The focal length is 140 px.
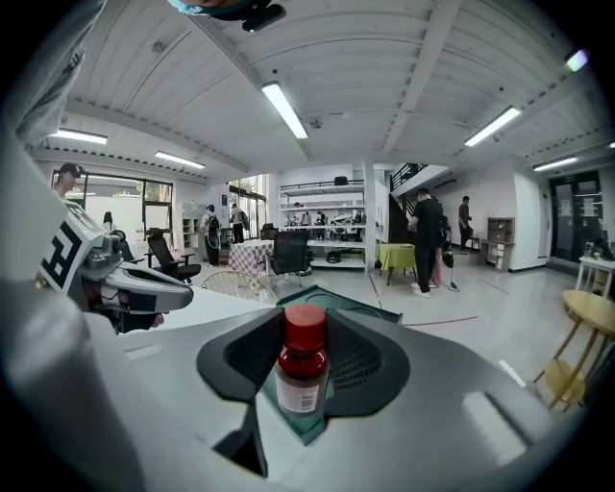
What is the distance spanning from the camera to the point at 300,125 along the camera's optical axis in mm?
1826

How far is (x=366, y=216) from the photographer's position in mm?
3172

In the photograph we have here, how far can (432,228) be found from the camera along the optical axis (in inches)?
63.60

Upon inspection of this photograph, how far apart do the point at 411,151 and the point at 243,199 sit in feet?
18.740

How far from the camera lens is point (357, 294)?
2074mm

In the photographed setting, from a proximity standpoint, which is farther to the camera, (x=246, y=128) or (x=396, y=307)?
(x=246, y=128)

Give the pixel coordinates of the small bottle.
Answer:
(301,380)

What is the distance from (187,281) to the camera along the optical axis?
1.856 metres

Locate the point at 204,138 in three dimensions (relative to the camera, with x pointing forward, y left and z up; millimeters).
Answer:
(2264, 2068, 2061)

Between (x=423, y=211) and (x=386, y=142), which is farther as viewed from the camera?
(x=386, y=142)

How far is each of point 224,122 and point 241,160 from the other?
167.3 centimetres

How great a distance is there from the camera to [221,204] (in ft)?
17.003

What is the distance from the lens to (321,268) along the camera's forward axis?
11.436 feet

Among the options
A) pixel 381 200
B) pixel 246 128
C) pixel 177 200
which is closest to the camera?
pixel 246 128

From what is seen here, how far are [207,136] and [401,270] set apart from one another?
5036 millimetres

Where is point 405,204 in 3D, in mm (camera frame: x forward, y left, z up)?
(6016, -4847, 1666)

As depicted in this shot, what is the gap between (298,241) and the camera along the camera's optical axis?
1.973m

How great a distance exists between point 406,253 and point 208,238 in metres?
4.684
